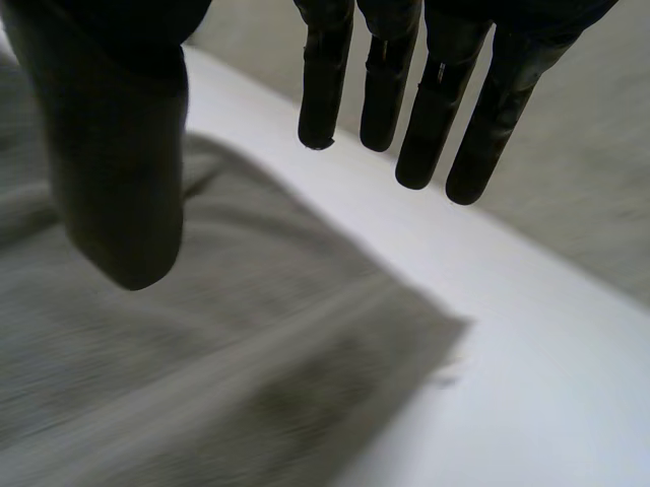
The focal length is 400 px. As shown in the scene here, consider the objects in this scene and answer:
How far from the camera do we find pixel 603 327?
0.497 metres

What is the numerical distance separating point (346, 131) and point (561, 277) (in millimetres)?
466

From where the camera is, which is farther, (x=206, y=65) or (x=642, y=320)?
(x=206, y=65)

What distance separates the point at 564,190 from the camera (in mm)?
620

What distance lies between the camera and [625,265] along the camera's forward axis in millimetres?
599

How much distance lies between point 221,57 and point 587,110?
30.07 inches

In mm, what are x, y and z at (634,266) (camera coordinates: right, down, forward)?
(469, 39, 594)

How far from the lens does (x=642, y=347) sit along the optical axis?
48.6 centimetres

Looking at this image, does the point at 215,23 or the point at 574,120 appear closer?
the point at 574,120

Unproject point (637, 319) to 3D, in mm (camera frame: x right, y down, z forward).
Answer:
(439, 110, 551)

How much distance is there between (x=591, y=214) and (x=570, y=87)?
0.193m

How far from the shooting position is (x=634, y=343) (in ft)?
1.597

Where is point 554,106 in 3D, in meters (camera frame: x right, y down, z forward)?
(0.351, -0.202, 0.598)

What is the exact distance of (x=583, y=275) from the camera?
61.8 cm

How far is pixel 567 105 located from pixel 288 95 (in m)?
0.527

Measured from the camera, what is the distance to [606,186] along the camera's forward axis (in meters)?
0.587

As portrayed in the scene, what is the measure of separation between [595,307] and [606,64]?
0.338 m

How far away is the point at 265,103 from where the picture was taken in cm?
80.5

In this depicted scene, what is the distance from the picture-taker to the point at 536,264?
23.54 inches

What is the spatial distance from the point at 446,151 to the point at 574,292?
0.306 metres
